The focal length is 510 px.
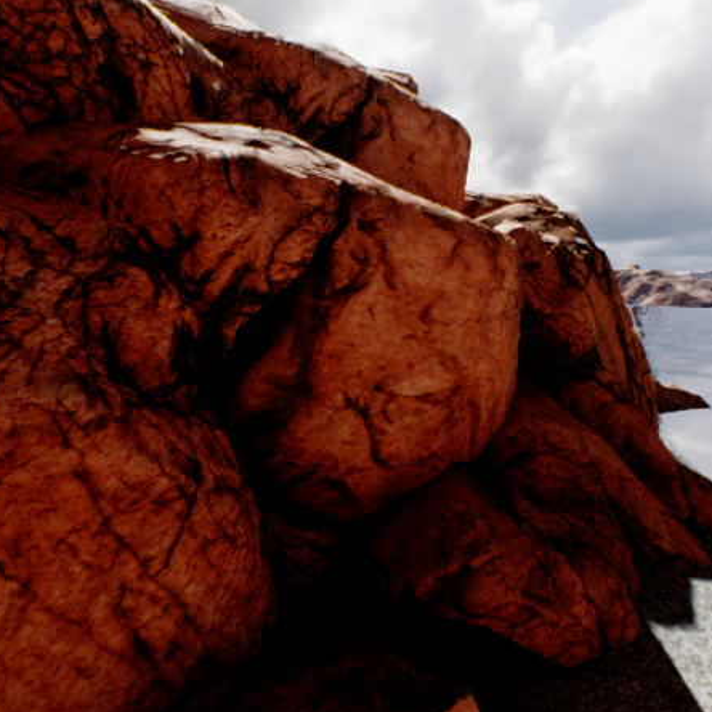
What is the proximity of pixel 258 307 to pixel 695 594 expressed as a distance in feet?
51.8

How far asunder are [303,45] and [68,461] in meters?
23.9

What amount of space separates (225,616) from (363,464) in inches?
254

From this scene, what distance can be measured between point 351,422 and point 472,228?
862 cm

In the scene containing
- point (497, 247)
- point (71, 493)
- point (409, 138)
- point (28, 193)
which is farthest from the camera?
point (409, 138)

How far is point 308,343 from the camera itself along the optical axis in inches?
641

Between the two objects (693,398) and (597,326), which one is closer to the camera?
(597,326)

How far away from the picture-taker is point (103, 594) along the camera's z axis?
411 inches

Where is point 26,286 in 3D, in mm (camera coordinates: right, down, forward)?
(-7202, -1546, 10856)

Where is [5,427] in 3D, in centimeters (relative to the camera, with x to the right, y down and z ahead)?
(-656, 130, 954)

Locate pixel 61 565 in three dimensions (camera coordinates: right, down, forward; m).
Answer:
(-5.61, 3.93, 9.99)

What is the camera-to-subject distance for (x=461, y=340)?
59.3 ft

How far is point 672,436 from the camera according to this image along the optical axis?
3661 cm

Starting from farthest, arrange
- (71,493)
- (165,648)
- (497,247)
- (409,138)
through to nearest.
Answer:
(409,138)
(497,247)
(165,648)
(71,493)

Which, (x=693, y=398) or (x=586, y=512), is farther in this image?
(x=693, y=398)

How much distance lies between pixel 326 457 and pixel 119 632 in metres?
7.58

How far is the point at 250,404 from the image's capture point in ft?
52.2

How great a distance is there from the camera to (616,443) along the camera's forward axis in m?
23.3

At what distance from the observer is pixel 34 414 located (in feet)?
32.6

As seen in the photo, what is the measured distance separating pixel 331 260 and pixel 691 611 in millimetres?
14775

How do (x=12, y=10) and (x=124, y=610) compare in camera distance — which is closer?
(x=124, y=610)

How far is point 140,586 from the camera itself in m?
10.9

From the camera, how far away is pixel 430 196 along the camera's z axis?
3061 cm
